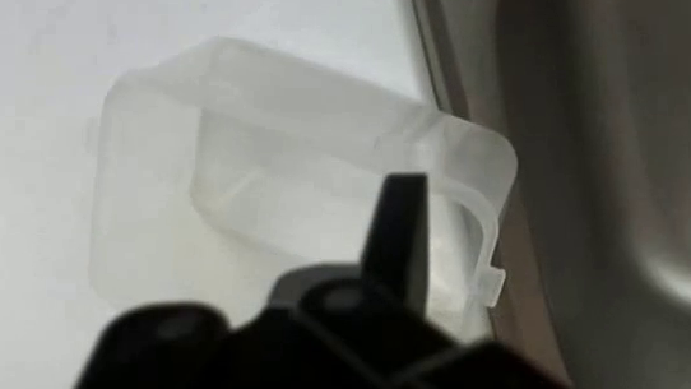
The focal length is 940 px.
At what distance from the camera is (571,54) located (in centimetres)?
57.4

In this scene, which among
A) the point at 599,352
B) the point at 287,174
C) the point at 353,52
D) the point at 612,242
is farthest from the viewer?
the point at 612,242

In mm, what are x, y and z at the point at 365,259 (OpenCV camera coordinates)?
(3, 9, 132)

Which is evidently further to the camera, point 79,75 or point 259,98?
point 79,75

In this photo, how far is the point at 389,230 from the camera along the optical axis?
0.137 meters

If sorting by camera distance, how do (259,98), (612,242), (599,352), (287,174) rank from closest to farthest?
(259,98)
(287,174)
(599,352)
(612,242)

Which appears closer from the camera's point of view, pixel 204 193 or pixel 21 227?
pixel 204 193

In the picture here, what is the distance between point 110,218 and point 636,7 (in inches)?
13.15

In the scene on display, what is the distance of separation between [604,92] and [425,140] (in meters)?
0.238

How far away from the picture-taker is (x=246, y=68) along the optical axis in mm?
433

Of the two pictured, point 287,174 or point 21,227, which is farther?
point 21,227

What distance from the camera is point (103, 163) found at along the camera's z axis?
0.425 meters

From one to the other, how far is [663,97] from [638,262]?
0.395 feet

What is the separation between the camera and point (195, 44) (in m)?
0.473

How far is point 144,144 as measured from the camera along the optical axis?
1.598 ft

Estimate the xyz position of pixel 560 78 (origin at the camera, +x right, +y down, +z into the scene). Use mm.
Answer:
(133, -72, 569)

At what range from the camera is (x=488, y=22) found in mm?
435

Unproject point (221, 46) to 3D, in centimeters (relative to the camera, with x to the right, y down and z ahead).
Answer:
(-5.7, -7.0, 45.4)

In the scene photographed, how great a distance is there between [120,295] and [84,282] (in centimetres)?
11.9

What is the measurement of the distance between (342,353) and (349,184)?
373 mm

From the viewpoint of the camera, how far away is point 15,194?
0.562m

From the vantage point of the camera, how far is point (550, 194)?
550mm

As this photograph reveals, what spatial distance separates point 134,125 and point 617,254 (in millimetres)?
348
